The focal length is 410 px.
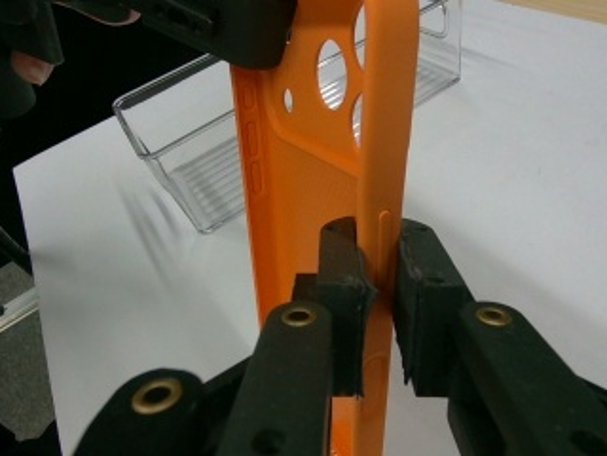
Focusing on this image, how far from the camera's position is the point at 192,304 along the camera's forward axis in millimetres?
259

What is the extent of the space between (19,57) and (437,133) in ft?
0.81

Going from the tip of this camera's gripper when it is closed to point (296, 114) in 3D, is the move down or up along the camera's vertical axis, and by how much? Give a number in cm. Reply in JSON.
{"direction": "up", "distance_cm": 3.6}

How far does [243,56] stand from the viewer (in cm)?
11.6

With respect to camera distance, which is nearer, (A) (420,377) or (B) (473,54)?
(A) (420,377)

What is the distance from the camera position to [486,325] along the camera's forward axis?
0.07 meters

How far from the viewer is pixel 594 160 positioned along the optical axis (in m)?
0.24

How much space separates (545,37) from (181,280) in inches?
14.37

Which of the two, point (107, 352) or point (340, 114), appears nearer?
point (340, 114)

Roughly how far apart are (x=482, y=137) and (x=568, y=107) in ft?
0.22

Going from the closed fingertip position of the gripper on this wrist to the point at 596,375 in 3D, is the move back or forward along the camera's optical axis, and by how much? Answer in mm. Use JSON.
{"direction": "forward", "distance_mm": 57}

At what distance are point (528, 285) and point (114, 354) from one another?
0.24 m

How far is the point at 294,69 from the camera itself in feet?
0.32

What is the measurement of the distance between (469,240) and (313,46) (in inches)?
6.90

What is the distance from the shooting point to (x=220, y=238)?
11.49 inches

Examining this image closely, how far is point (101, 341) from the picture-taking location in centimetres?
26.1

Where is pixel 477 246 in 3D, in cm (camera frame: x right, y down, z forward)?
(9.9, 1.0, 22.8)

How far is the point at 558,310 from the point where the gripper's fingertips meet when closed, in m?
0.14

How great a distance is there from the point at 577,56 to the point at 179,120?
359 mm

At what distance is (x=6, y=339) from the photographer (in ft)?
3.89

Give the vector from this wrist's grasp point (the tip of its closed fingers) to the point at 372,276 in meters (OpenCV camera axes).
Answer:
(-0.004, 0.004, -0.023)

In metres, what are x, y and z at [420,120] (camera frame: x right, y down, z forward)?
(0.092, -0.084, 0.317)

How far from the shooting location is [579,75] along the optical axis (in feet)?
0.99

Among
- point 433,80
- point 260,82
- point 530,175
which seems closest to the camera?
point 260,82

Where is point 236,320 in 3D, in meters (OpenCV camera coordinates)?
(-0.038, 0.053, 0.243)

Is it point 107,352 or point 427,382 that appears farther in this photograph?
point 107,352

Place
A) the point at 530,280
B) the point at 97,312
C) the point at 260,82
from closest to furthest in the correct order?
the point at 260,82, the point at 530,280, the point at 97,312
